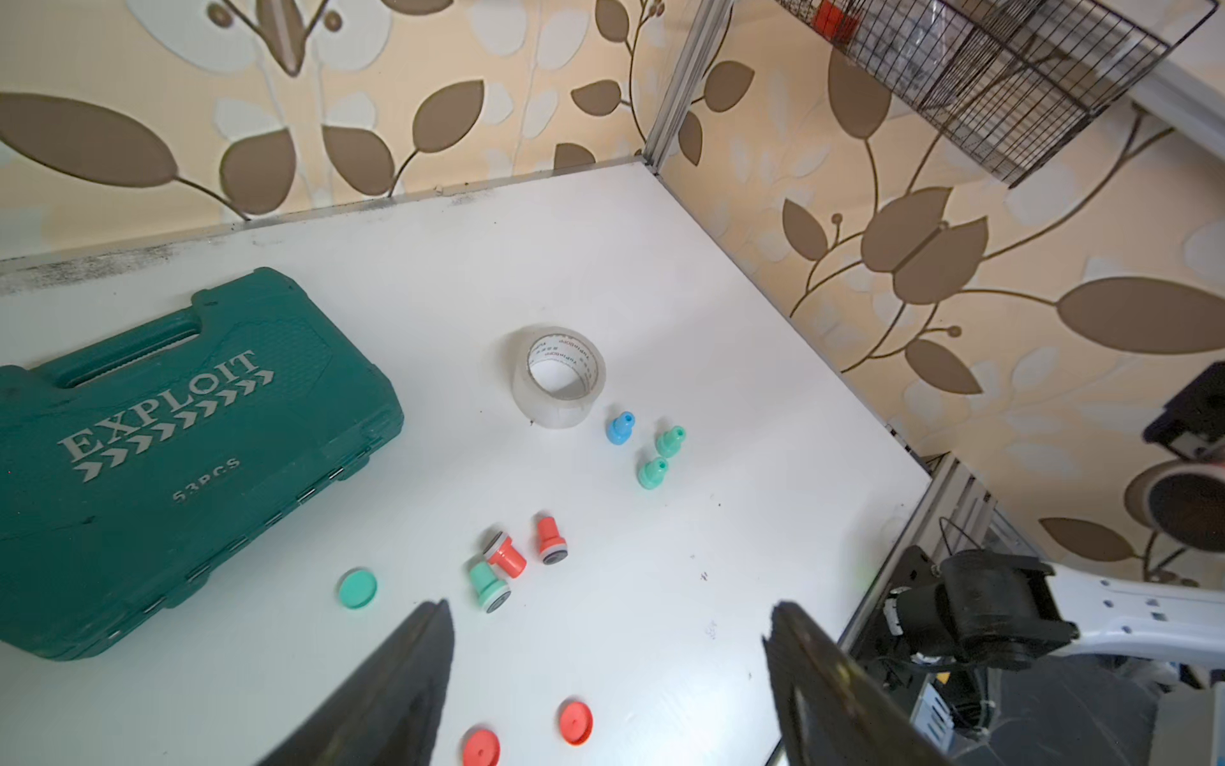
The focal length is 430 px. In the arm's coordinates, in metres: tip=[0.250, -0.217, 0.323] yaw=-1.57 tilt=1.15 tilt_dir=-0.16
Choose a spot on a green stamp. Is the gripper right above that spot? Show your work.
Green stamp: pixel (489, 585)
Going straight down, the gripper lands at: (477, 699)
Offset right in the image: about -0.005 m, after correcting for the viewing angle (in raw pixels, the point is right of the landing spot)
Offset up in the image: about 0.072 m
Image right, in the arm's axes = (cos(yaw), sin(yaw)) = (cos(-1.57), sin(-1.57)) = (0.001, -1.000)
Image up, in the arm's axes = (-sin(yaw), cos(yaw)) = (1.000, 0.001)
Move = offset right * image right + offset up * image up = -0.005 * (0.001, -1.000) + 0.072 * (1.000, 0.001) = (0.072, 0.005) m
Goal = tip + move = (0.250, -0.217) + (0.072, 0.005) = (0.322, -0.212) m
Distance to move = sqrt(0.072^2 + 0.005^2) = 0.072 m
Lined up (within 0.02 m)? 0.072 >= 0.02, so no
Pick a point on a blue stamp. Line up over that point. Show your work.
Blue stamp: pixel (621, 428)
Going straight down, the gripper lands at: (477, 699)
Offset right in the image: about 0.109 m
Offset up in the image: about 0.227 m
Image right, in the arm's axes = (cos(yaw), sin(yaw)) = (cos(-1.57), sin(-1.57)) = (0.001, -1.000)
Image up, in the arm's axes = (-sin(yaw), cos(yaw)) = (1.000, 0.001)
Move = offset right * image right + offset up * image up = 0.109 * (0.001, -1.000) + 0.227 * (1.000, 0.001) = (0.227, -0.109) m
Goal = tip + move = (0.250, -0.217) + (0.227, -0.109) = (0.477, -0.326) m
Distance to move = sqrt(0.227^2 + (-0.109)^2) = 0.252 m
Lined up already (within 0.02 m)? 0.252 >= 0.02, so no
